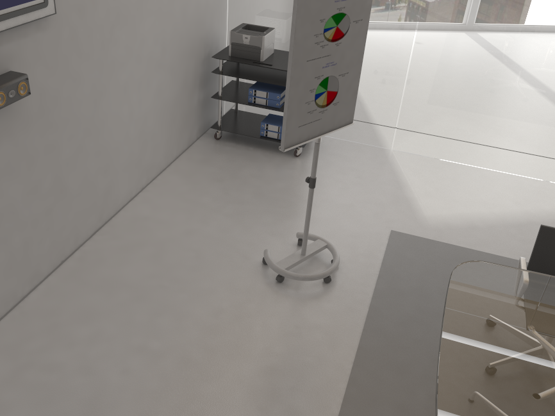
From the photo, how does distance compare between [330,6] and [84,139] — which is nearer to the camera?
[330,6]

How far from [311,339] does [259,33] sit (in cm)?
304

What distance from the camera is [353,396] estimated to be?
10.4 ft

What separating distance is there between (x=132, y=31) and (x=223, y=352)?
240 cm

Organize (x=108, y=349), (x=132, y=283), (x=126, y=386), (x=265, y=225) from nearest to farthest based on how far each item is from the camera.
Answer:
(x=126, y=386) → (x=108, y=349) → (x=132, y=283) → (x=265, y=225)

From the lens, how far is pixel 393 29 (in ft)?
17.4

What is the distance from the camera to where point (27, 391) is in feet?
9.88

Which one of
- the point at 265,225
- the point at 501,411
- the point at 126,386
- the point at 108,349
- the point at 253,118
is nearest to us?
the point at 501,411

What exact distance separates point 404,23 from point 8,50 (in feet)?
11.6

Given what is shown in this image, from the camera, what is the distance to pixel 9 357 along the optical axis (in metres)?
3.19

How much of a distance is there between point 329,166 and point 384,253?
4.56 ft

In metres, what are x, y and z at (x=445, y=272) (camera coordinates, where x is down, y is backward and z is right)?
(0.47, -4.19, 1.23)

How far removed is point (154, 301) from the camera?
3681 millimetres

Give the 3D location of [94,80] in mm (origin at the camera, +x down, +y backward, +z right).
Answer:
(-861, -3819, -1236)

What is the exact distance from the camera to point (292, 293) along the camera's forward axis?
3861 millimetres

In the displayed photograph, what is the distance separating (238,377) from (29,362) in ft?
3.86

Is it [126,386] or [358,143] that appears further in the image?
[358,143]

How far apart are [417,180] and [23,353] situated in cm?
368

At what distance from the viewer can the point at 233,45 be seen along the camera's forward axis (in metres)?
5.32

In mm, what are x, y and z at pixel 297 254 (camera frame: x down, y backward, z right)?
(330, -4066, 139)

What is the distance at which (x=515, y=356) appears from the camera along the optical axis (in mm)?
2515

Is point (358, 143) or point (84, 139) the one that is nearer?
point (84, 139)

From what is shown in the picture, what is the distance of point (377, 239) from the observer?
4.49 metres
